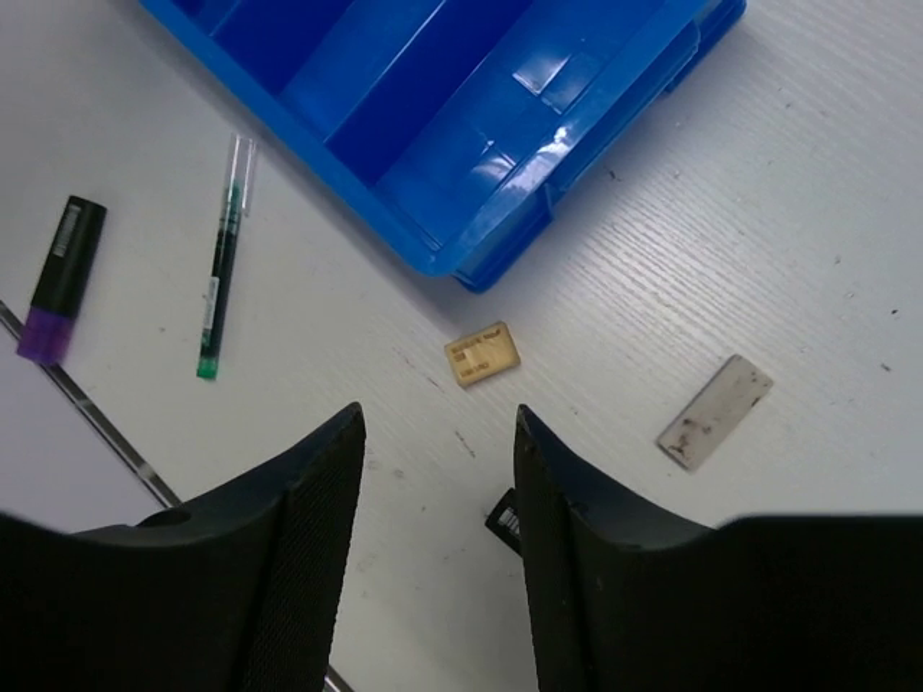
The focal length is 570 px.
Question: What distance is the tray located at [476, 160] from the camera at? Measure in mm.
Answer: 292

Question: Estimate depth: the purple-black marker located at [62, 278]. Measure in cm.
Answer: 34.4

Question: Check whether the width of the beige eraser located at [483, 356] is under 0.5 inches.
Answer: No

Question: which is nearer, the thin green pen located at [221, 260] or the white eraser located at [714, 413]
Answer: white eraser

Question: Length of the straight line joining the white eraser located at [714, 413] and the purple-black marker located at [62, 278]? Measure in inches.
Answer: 14.9

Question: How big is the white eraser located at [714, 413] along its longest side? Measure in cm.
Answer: 5.5

